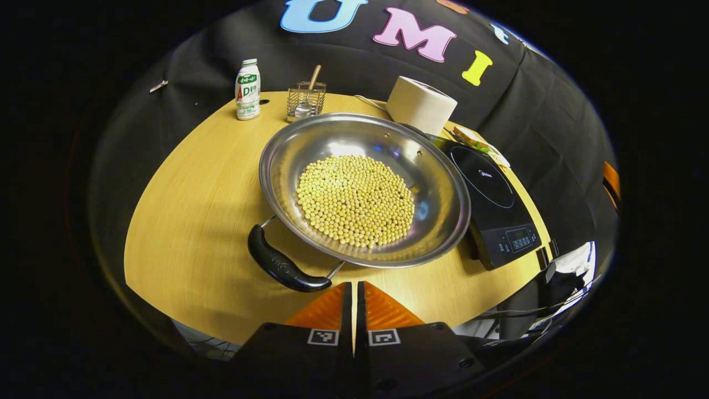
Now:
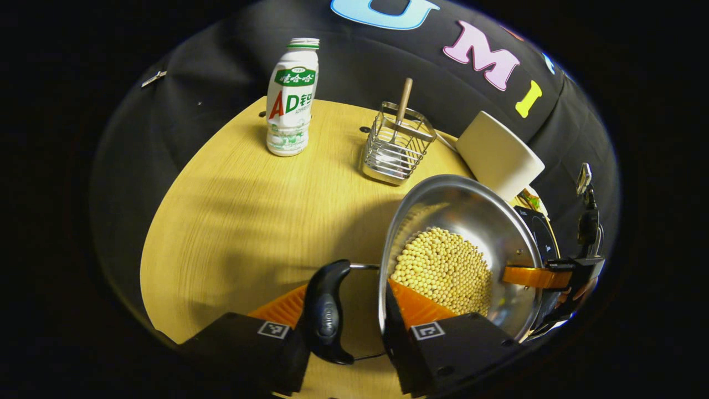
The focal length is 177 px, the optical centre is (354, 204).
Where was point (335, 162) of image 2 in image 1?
[275, 119]
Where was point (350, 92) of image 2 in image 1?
hidden
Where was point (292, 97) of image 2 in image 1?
[246, 88]
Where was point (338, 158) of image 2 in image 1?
[277, 117]
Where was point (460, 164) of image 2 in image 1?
[384, 118]
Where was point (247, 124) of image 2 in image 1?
[229, 109]
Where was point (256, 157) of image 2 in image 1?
[231, 122]
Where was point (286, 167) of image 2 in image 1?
[245, 124]
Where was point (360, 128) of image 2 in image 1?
hidden
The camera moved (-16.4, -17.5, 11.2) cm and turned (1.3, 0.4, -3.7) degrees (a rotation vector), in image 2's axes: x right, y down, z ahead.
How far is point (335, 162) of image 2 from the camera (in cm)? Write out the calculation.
Same point in image 1: (275, 119)
Lens distortion: too large to triangulate
Depth by eye ≈ 25.9 cm
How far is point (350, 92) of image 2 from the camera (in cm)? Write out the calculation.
Same point in image 1: hidden, so can't triangulate
Depth by eye ≈ 43.9 cm
